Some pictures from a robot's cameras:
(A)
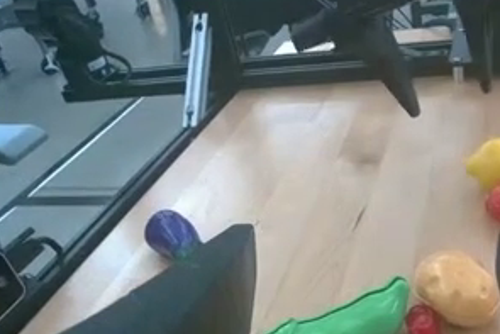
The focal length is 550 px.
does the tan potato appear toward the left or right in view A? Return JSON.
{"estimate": "right"}

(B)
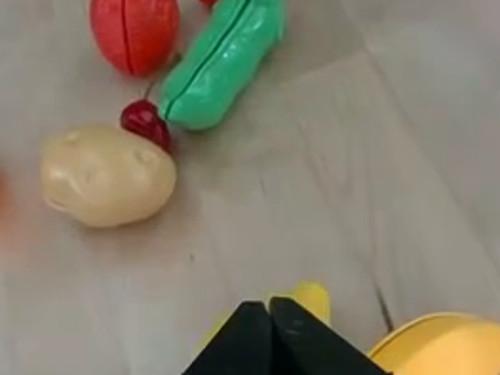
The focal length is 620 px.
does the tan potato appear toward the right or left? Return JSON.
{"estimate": "left"}

